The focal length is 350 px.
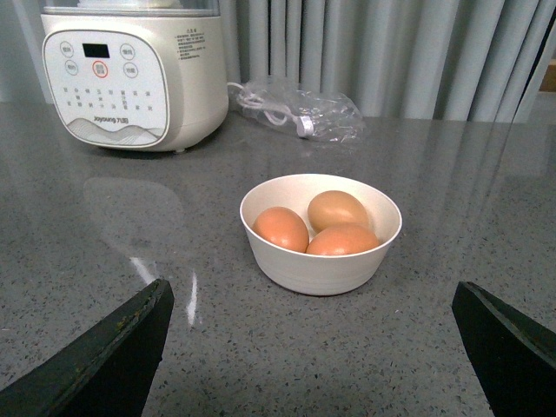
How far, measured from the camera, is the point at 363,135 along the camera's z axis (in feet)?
1.78

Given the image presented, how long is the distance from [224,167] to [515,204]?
338 millimetres

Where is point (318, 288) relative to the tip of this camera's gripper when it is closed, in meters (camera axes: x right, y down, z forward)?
(0.019, 0.029, 0.135)

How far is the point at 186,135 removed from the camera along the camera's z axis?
0.45 m

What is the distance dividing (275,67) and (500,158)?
40.2cm

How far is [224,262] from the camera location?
0.917 feet

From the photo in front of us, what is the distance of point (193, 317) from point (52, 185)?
0.921 ft

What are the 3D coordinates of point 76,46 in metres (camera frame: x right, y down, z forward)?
(-0.226, -0.186, 0.383)

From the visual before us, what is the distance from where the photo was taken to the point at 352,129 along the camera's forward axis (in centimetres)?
53.3

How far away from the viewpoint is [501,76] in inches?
24.09

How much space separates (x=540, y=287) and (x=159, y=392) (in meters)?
0.28

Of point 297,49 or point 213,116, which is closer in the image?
point 213,116

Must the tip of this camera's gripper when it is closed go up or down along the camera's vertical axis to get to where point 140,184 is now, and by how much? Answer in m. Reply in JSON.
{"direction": "up", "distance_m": 0.055}

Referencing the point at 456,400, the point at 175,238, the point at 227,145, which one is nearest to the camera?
the point at 456,400

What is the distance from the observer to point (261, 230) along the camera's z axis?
25.0cm

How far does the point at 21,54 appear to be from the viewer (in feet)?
2.22

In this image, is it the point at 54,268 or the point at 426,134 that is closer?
the point at 54,268

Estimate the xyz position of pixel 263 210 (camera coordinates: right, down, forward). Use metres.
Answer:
(-0.012, -0.002, 0.289)

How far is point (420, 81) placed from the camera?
638 mm

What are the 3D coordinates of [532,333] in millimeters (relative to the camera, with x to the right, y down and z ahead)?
(56, 27, 75)

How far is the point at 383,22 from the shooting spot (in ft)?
1.92

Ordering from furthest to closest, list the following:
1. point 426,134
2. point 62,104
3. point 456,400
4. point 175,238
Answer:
point 426,134, point 62,104, point 175,238, point 456,400

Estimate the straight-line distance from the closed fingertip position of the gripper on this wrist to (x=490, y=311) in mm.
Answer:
47

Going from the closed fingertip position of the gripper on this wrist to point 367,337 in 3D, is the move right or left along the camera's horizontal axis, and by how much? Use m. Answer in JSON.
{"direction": "right", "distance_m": 0.048}

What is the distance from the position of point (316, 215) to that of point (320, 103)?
29.1cm

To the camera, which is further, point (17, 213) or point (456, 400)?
point (17, 213)

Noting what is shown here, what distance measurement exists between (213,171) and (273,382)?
0.965 feet
